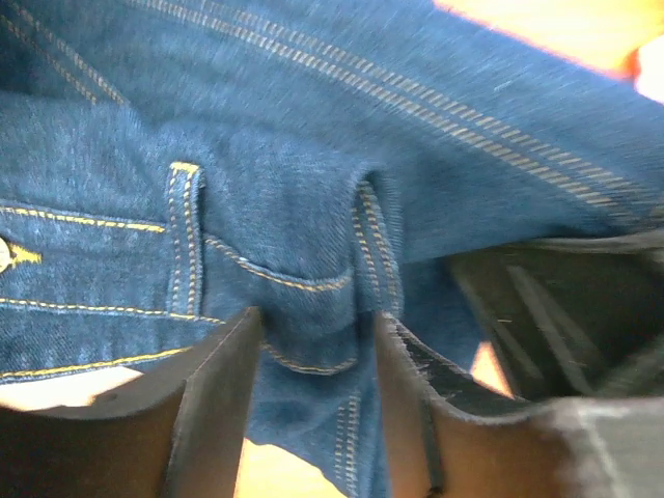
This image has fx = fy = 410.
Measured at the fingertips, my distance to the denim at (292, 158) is 0.058 m.
